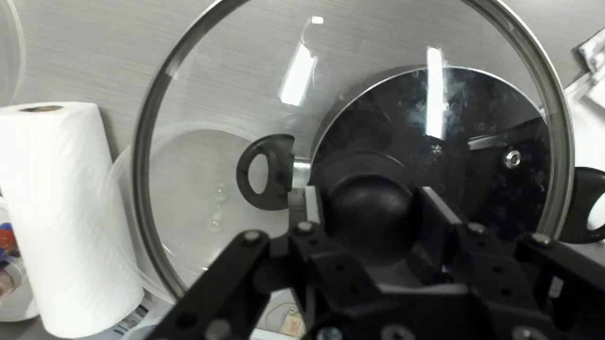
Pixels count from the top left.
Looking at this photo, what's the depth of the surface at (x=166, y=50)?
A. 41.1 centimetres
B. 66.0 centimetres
A
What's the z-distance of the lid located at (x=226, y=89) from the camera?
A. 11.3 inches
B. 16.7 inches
B
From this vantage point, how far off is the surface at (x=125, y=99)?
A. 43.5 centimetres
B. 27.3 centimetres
A
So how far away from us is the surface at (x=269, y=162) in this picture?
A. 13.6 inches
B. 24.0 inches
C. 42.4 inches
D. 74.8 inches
A
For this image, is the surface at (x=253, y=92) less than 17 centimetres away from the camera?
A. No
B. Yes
A
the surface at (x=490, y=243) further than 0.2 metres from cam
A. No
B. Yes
A
